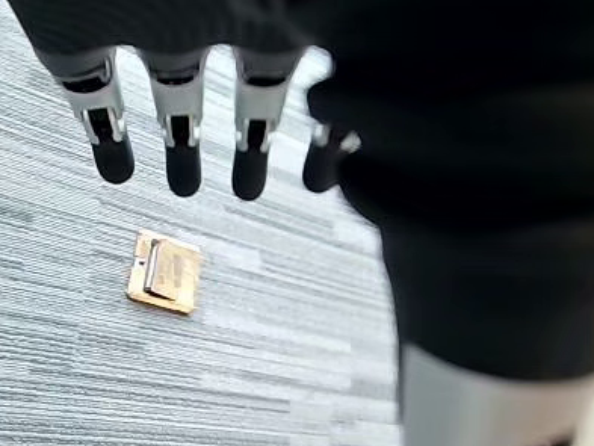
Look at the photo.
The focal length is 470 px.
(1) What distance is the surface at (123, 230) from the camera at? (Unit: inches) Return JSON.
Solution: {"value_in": 26.3}
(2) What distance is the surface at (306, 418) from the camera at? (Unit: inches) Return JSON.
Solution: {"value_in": 30.7}
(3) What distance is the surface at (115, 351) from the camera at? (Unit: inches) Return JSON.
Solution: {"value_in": 24.4}
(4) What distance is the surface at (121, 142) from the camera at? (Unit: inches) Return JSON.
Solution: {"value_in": 6.5}
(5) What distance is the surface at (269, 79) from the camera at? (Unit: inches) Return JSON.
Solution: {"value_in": 5.5}
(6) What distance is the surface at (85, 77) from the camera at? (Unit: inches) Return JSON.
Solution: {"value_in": 4.9}
